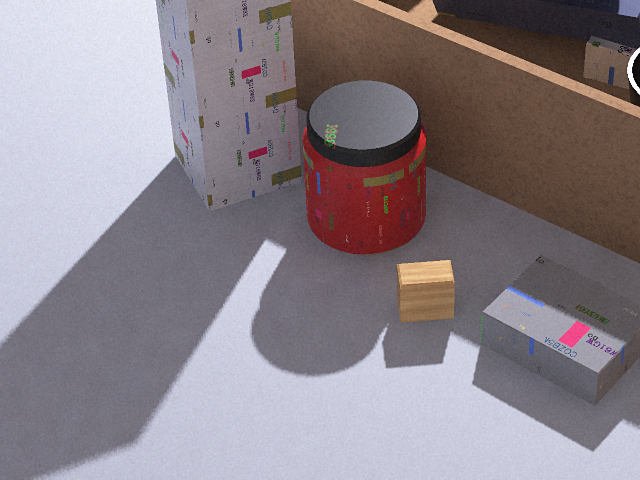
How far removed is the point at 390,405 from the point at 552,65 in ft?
1.183

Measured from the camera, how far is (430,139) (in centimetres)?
122.3

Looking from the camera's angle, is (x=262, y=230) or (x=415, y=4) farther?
(x=415, y=4)

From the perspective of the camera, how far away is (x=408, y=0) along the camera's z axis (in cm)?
138.6

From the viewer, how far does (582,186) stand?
115.4 cm

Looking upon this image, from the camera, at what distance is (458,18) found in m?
1.366

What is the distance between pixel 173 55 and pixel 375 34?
140 mm

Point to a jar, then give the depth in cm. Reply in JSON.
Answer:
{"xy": [365, 167], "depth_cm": 112.3}

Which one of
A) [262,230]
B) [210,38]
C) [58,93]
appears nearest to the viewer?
[210,38]

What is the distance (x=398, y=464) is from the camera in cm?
104.4

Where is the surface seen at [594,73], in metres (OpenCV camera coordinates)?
(0.205, -0.125, 1.297)

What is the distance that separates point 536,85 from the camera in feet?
3.694

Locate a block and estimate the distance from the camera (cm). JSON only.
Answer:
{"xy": [425, 291], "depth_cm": 111.1}

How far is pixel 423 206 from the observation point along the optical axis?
3.865 feet

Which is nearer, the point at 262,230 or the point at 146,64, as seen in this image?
the point at 262,230

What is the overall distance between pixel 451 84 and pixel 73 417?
0.339 meters

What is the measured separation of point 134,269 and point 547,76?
306mm

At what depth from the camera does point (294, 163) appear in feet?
4.004

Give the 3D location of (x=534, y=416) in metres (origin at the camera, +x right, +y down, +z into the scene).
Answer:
(0.132, 0.109, 1.068)
